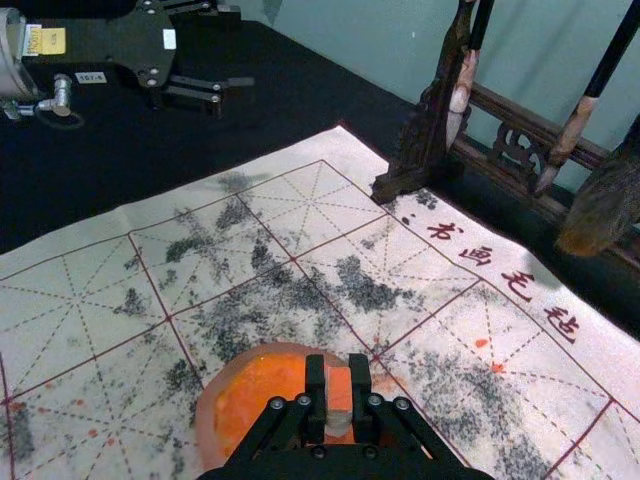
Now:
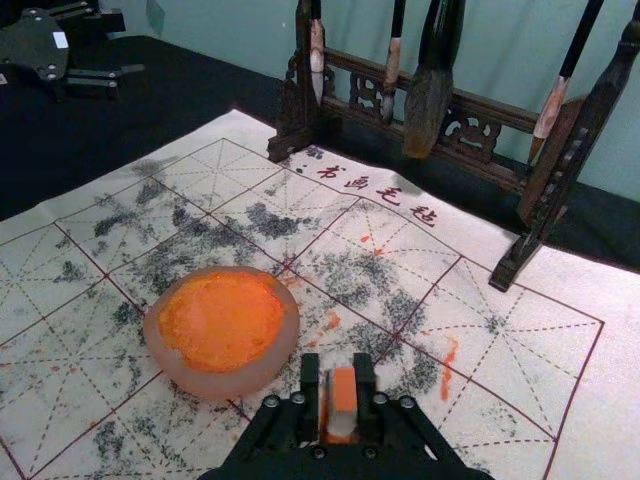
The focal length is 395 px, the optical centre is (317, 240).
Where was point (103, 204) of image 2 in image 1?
[181, 220]
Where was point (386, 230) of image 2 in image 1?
[511, 337]
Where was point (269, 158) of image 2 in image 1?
[372, 197]
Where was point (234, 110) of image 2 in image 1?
[339, 127]
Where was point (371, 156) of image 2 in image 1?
[496, 218]
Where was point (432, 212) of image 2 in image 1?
[573, 319]
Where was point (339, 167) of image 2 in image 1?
[455, 226]
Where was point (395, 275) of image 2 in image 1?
[518, 412]
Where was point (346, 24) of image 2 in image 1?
[494, 47]
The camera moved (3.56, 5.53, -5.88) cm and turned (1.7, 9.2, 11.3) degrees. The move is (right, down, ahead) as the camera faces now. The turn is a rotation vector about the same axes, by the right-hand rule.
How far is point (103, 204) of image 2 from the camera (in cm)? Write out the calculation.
In image 1: (181, 220)
Lens distortion: small
Without the rotation = (181, 220) rotated by (-1.7, -9.2, -11.3) degrees = (105, 266)
Disparity in y = 266 - 204 = 62 px
Pixels from centre = 266 - 240 = 26 px
Depth = (focal length * move down - pixels from centre * move ahead) / disparity = (395 * 5.53 - 26 * (-5.88)) / 62 = (2184.35 - (-152.88)) / 62 = 2337.23 / 62 = 37.7 cm
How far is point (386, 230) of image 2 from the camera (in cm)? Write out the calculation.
In image 1: (511, 337)
Lens distortion: small
Without the rotation = (511, 337) rotated by (-1.7, -9.2, -11.3) degrees = (454, 311)
Disparity in y = 311 - 230 = 81 px
Pixels from centre = 311 - 240 = 71 px
Depth = (focal length * move down - pixels from centre * move ahead) / disparity = (395 * 5.53 - 71 * (-5.88)) / 81 = (2184.35 - (-417.48)) / 81 = 2601.83 / 81 = 32.1 cm
